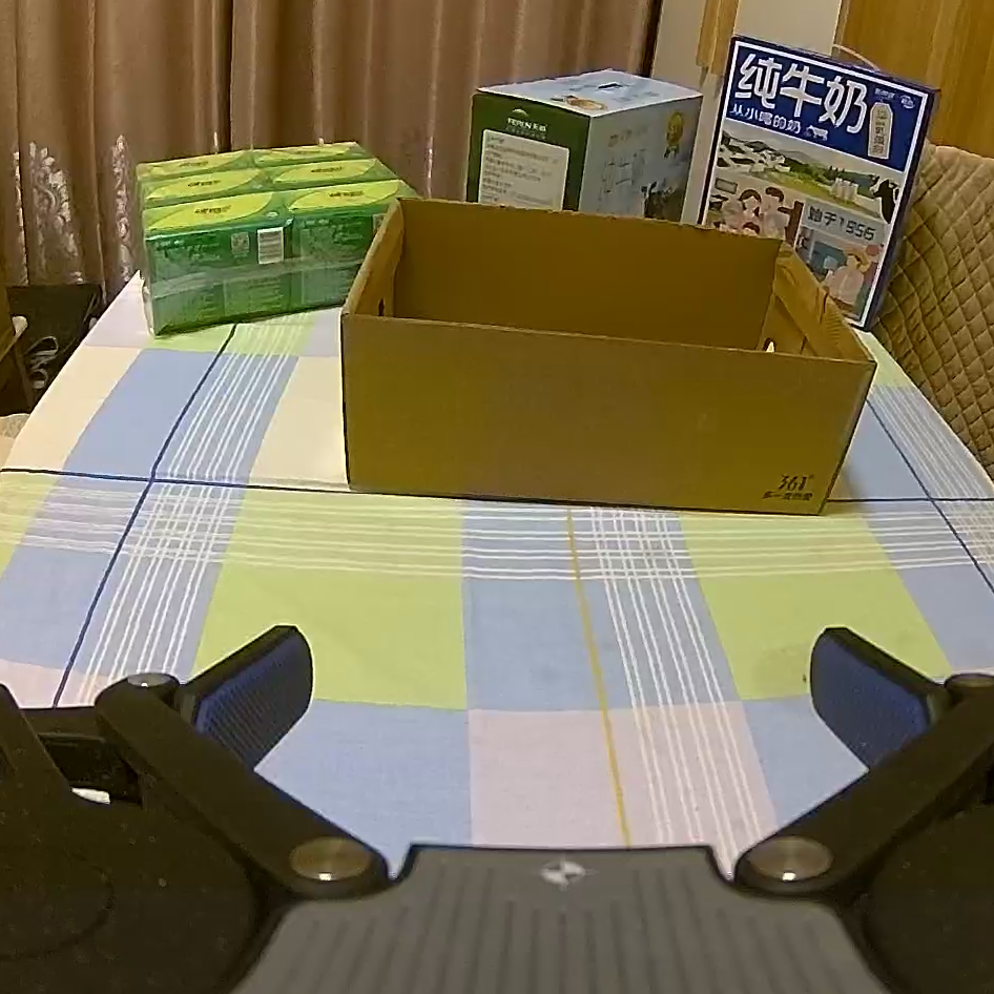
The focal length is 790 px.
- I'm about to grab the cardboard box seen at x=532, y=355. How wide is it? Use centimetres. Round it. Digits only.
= 33
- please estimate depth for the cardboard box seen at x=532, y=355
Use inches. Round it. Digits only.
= 18
